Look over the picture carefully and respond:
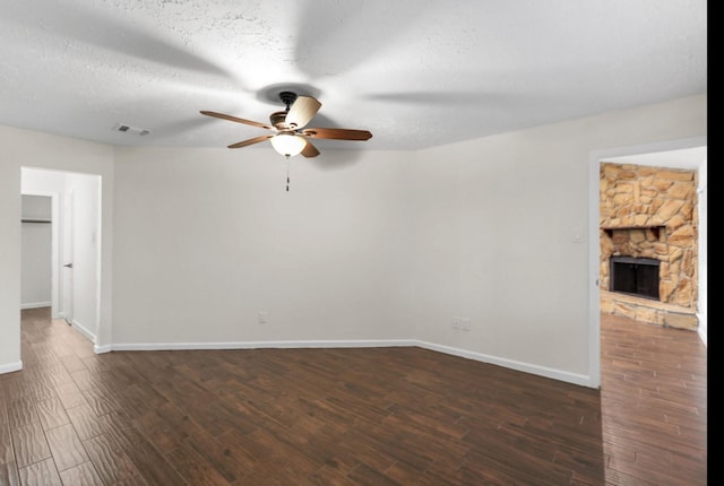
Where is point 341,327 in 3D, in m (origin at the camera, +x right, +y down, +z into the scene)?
(-0.25, 1.00, 4.10)

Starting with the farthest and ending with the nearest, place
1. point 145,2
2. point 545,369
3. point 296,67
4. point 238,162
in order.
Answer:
point 238,162 > point 545,369 > point 296,67 > point 145,2

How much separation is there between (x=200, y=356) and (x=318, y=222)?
194 cm

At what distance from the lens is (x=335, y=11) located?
1.67 meters

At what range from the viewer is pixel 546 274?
326cm

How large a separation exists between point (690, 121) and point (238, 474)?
3888 mm

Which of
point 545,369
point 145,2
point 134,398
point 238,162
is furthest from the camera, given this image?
point 238,162

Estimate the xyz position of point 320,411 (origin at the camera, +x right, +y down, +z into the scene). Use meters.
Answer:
(-0.30, 1.23, 2.53)

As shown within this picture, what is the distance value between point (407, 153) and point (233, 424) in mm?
3193

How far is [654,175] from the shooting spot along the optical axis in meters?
5.43

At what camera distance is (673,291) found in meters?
5.21

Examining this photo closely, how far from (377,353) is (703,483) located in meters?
2.61

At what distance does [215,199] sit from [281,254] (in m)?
0.99

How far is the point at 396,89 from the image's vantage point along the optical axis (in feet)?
8.11

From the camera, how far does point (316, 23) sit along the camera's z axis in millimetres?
1760

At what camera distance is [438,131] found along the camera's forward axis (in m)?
3.41

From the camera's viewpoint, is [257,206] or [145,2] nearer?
[145,2]

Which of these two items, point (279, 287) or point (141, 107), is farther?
point (279, 287)

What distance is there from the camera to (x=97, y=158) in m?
3.78

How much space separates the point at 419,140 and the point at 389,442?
111 inches

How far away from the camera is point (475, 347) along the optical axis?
12.0ft

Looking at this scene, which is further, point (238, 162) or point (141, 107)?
point (238, 162)

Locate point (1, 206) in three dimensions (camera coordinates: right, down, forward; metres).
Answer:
(-3.33, -0.34, 3.20)
